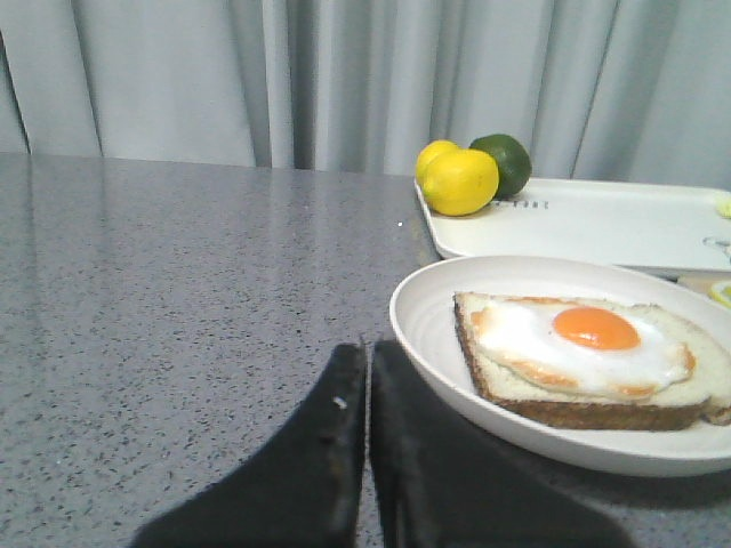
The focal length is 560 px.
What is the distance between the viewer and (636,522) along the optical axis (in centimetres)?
20.6

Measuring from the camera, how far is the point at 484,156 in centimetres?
54.1

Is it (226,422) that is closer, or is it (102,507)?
(102,507)

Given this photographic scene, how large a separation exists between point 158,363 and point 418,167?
38.2 cm

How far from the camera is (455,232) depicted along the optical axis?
503mm

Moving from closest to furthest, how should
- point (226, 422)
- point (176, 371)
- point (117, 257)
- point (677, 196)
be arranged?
point (226, 422)
point (176, 371)
point (117, 257)
point (677, 196)

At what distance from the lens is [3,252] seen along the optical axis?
1.362 feet

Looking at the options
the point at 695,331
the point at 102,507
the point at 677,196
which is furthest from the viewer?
the point at 677,196

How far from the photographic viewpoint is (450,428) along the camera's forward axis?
0.082 metres

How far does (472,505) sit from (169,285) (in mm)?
343

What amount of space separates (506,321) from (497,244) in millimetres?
196

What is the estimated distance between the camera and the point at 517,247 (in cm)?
47.9

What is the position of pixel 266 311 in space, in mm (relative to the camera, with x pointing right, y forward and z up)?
(-62, 345, -38)

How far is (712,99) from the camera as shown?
71.2 centimetres

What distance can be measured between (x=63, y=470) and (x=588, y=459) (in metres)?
0.198

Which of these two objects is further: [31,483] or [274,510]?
[31,483]

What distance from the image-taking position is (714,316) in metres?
0.320

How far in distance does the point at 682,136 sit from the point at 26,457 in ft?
2.566

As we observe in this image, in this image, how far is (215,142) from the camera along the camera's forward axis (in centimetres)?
68.8

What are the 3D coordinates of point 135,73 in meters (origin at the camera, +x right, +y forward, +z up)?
(-0.272, 0.664, 0.206)

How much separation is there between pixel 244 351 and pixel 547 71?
1.809ft

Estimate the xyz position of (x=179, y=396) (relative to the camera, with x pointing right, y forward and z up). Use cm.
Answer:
(-8.7, 26.1, -6.9)

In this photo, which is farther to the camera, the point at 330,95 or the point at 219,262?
the point at 330,95
